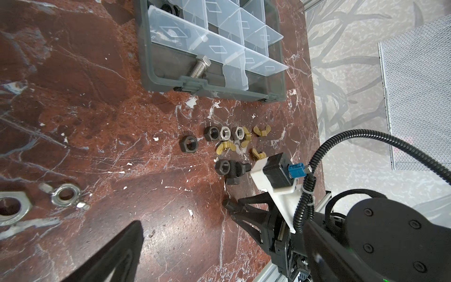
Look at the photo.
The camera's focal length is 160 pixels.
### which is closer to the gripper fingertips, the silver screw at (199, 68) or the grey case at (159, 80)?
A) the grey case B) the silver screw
A)

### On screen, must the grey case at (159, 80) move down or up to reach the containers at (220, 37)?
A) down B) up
B)

